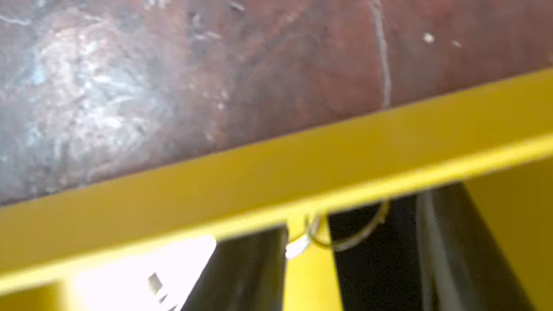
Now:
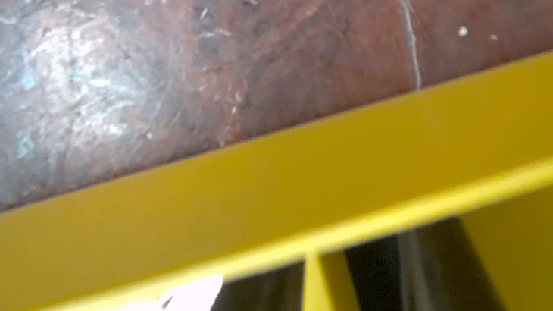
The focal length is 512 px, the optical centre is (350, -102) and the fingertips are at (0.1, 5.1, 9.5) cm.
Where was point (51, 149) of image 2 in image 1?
[57, 139]
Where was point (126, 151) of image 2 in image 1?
[122, 142]
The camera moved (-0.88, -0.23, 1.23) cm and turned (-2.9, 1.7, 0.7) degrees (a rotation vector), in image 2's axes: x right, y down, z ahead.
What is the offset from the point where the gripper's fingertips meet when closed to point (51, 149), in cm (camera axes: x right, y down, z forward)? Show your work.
Match in image 1: (57, 139)
Lens distortion: small
With the camera's turn undone = (57, 139) rotated by (2.9, -1.7, -0.7) degrees = (46, 115)
Disparity in y = 115 − 149 = -34 px
Pixels from centre = 115 − (-102) = 217 px
Depth = (focal length × move down − pixels from centre × move ahead) / disparity = (512 × (-0.23) − 217 × 1.23) / (-34) = (-117.76 − 266.91) / (-34) = -384.67 / (-34) = 11.3 cm
Right of the camera ≈ -6.6 cm
Down from the camera ≈ 5.2 cm
From the fingertips = (right, down, depth) − fingertips = (-6.6, 5.2, 11.3) − (0.1, 5.1, 9.5) = (-6.7, 0.1, 1.8) cm
Between the fingers? no
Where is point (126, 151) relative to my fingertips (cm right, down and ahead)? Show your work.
Match in image 1: (122, 142)
Lens distortion: small
With the camera's turn undone = (122, 142) rotated by (2.9, -1.7, -0.7) degrees = (112, 117)
Disparity in y = 117 − 151 = -34 px
Pixels from centre = 117 − (-102) = 219 px
Depth = (focal length × move down − pixels from centre × move ahead) / disparity = (512 × (-0.23) − 219 × 1.23) / (-34) = (-117.76 − 269.37) / (-34) = -387.13 / (-34) = 11.4 cm
Right of the camera ≈ -5.0 cm
Down from the camera ≈ 5.2 cm
From the fingertips = (right, down, depth) − fingertips = (-5.0, 5.2, 11.4) − (0.1, 5.1, 9.5) = (-5.1, 0.1, 1.9) cm
Between the fingers? no
